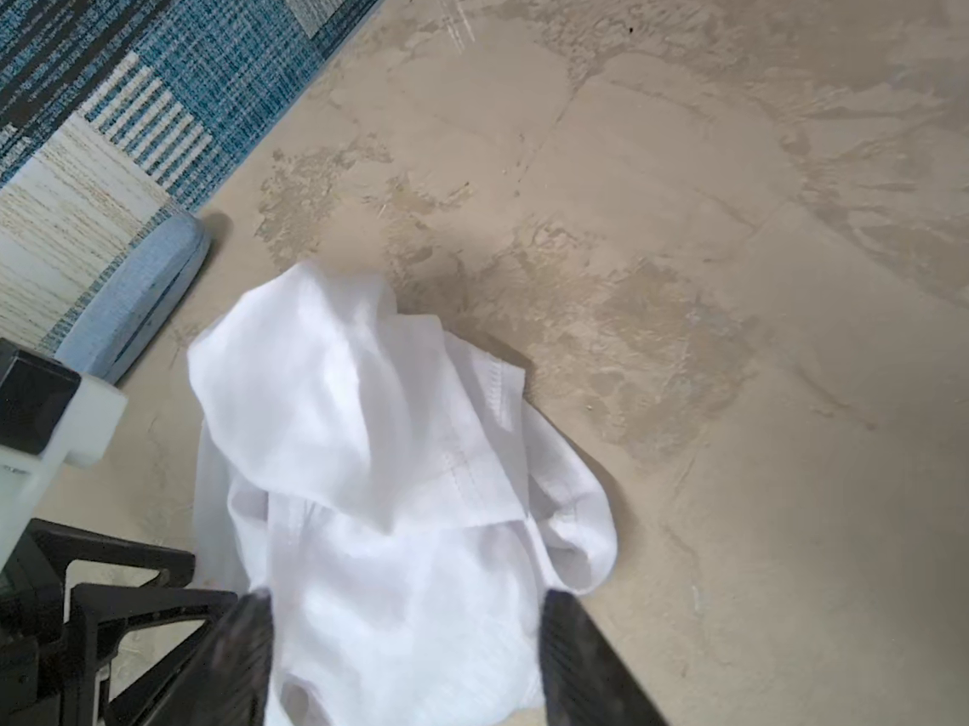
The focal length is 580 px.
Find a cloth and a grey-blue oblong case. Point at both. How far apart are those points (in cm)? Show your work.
Cloth: at (375, 507), depth ≈ 21.2 cm
Grey-blue oblong case: at (145, 294), depth ≈ 43.2 cm
Gap across the image ≈ 19.9 cm
Depth gap = 43.2 - 21.2 = 22.0 cm
Distance = sqrt(gap across the image^2 + depth gap^2) = sqrt(19.9^2 + 22.0^2) = 29.7 cm
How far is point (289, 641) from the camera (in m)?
0.229
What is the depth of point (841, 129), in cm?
27.7
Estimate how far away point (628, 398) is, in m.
0.263
